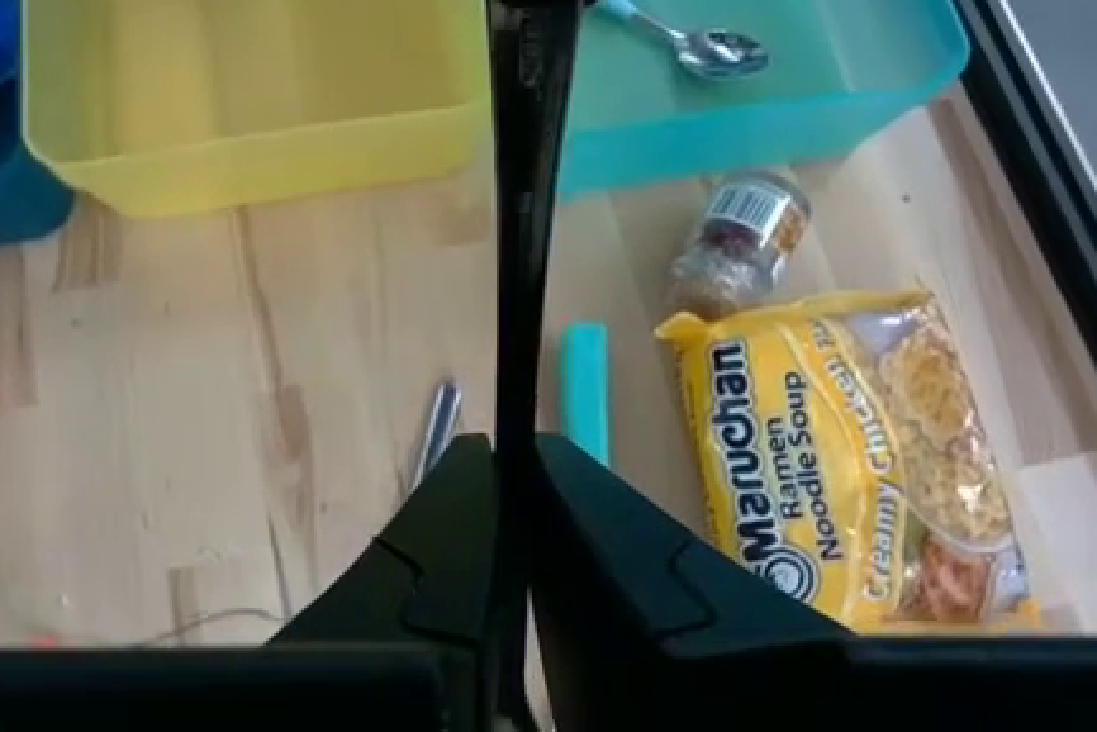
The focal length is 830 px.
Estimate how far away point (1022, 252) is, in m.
0.370
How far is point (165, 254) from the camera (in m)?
0.369
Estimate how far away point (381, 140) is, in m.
0.331
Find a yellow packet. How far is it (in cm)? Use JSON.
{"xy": [852, 487], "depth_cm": 30.0}
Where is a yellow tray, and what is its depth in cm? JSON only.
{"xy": [257, 26], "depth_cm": 40.4}
